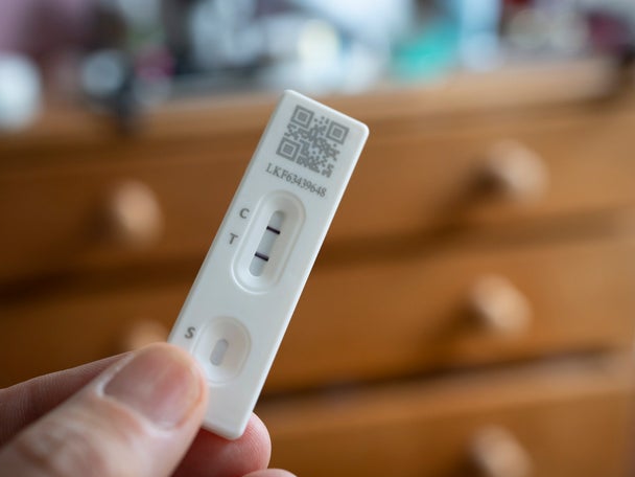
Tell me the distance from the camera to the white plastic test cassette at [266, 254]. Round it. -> 24 centimetres.
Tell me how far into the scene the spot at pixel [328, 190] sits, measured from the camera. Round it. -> 23 centimetres.
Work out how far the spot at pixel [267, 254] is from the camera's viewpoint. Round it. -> 24 centimetres.
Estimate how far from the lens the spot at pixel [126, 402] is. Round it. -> 22 centimetres.
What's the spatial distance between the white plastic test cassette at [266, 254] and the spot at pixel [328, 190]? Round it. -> 2 centimetres.
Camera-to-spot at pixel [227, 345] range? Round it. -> 23 centimetres.
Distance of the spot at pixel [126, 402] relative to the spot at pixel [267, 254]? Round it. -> 4 centimetres.
